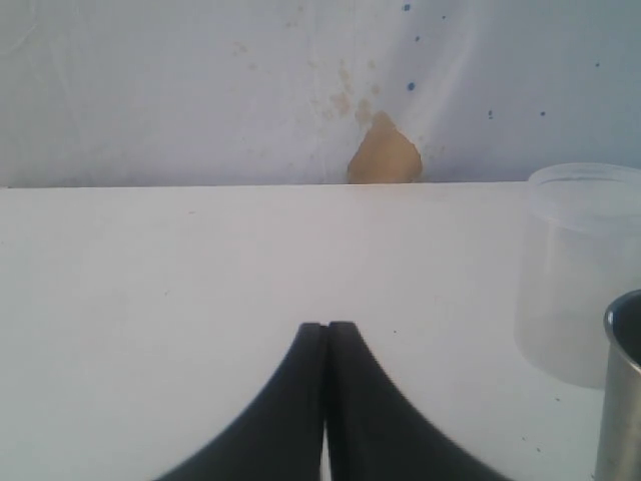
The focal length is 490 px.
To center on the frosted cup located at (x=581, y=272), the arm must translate right.
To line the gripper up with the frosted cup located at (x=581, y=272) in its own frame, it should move 17.1 centimetres to the right and 7.6 centimetres down.
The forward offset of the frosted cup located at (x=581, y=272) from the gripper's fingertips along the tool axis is 19.3 centimetres.
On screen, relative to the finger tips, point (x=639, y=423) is lower.
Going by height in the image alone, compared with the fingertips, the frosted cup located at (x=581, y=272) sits higher.
